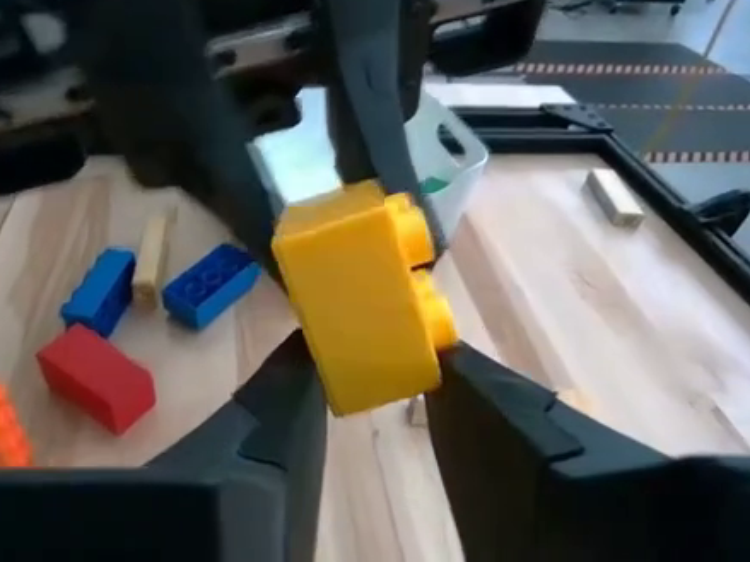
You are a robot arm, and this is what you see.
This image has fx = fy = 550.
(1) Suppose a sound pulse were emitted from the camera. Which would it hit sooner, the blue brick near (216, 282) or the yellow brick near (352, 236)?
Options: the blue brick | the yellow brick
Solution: the yellow brick
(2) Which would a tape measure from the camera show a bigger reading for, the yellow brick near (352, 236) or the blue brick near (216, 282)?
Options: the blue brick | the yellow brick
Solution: the blue brick
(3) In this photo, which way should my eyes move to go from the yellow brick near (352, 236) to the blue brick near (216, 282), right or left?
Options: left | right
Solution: left
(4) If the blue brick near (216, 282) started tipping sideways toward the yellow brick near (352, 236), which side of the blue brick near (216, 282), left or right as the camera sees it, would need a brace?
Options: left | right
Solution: right
